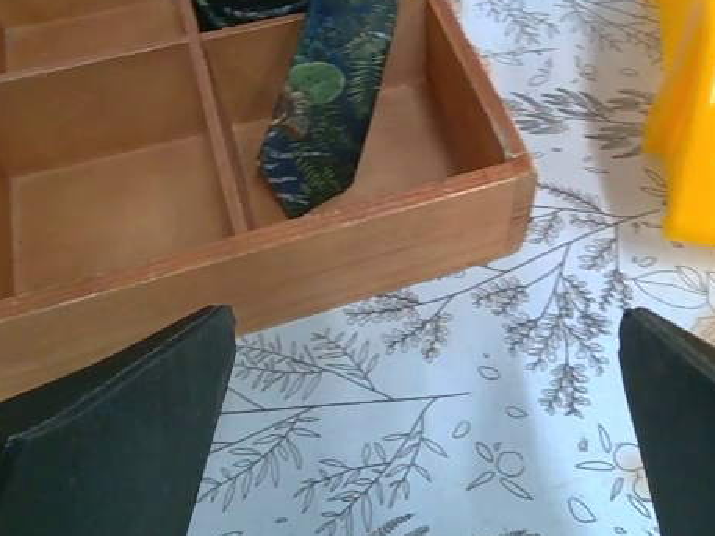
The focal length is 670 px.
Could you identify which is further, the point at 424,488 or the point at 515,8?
the point at 515,8

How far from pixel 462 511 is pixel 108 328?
114 millimetres

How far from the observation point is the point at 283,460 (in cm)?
20.7

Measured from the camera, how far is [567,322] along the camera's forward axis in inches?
8.66

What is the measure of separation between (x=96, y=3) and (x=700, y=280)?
267 mm

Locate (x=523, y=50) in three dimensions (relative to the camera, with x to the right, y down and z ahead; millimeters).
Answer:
(72, -95, 282)

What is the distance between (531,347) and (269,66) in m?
0.134

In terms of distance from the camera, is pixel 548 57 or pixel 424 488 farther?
pixel 548 57

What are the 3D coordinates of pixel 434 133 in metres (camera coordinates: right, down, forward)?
(0.030, -0.052, 0.254)

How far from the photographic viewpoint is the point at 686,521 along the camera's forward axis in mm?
108

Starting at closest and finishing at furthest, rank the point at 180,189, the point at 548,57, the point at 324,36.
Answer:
the point at 324,36, the point at 180,189, the point at 548,57

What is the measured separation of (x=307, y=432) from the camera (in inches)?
8.30

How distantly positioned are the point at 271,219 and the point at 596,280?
0.115 m

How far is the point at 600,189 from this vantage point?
24.4 centimetres

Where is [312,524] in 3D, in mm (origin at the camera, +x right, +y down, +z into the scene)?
(-12, 73, 198)

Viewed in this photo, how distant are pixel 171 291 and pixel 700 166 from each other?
0.159m

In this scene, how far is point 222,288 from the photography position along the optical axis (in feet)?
0.657

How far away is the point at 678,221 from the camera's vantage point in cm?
20.2

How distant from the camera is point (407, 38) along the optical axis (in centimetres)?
24.7

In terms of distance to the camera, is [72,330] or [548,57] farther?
[548,57]

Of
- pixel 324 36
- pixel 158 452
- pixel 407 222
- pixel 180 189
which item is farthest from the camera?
pixel 180 189

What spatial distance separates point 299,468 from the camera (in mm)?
205

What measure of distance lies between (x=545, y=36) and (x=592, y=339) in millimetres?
144
